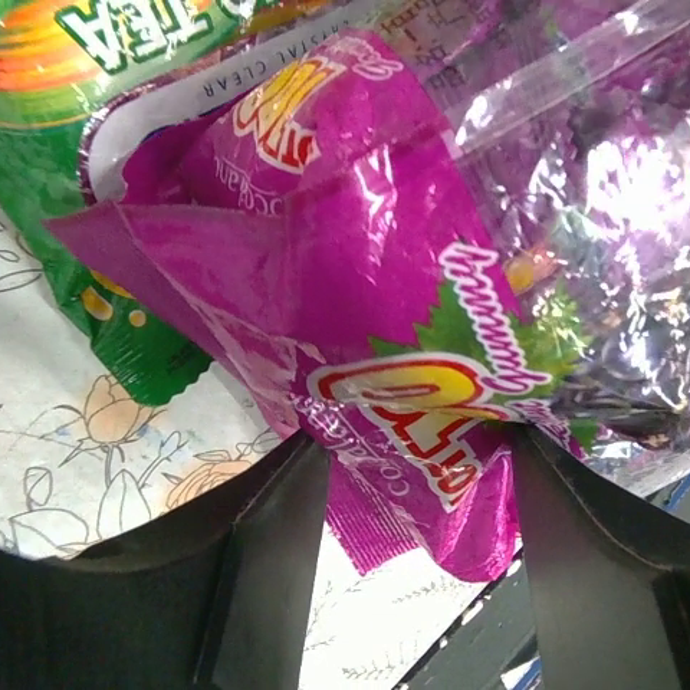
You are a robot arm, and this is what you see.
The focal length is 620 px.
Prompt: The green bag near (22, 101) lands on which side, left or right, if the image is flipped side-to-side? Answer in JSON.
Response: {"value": "right"}

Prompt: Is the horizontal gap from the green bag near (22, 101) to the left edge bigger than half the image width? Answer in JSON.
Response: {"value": "no"}

